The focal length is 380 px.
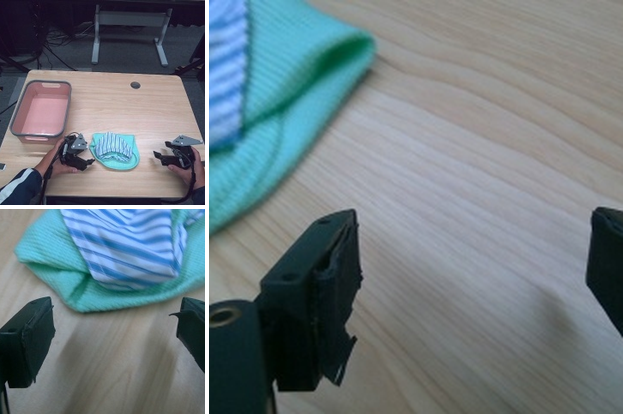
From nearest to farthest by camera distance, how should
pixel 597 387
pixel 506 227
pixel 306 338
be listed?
pixel 306 338 < pixel 597 387 < pixel 506 227

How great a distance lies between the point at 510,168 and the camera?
0.472 ft

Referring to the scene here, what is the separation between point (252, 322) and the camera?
0.06 meters

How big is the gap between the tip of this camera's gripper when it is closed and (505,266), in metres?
0.02

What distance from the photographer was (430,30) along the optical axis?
0.618 ft

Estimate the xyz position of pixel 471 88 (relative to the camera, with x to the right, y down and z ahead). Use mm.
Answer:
(25, -53, 166)

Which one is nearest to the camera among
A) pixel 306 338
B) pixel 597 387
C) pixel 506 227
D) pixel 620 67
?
pixel 306 338

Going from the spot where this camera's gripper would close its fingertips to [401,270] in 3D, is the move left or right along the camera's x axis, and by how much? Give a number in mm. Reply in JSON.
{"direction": "left", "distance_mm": 21}

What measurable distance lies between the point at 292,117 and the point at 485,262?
9.7 cm

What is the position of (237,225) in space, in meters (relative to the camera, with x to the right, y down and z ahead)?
(-0.065, 0.007, 0.141)

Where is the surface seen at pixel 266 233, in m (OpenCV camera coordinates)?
(-0.053, 0.010, 0.139)

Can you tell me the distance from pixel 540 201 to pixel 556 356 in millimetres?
54

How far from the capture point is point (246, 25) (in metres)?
0.16

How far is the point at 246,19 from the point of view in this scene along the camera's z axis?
0.16m

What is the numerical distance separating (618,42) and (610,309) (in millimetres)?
148

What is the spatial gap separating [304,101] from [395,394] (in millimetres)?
117

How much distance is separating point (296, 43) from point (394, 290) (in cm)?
10.8

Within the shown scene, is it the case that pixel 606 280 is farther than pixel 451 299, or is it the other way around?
pixel 451 299

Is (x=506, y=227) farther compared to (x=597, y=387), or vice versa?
(x=506, y=227)

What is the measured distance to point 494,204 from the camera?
0.14m

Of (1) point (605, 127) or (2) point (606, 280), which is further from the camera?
(1) point (605, 127)

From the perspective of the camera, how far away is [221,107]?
0.15 metres

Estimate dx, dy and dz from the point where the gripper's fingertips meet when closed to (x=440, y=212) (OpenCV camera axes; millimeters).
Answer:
(-7, -4, 25)

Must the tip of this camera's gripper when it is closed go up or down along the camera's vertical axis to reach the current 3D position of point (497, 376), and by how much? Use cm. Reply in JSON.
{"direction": "down", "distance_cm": 4.4}

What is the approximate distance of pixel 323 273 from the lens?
0.07 meters

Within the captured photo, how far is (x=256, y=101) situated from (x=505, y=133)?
100mm

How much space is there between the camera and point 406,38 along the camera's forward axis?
0.19 m
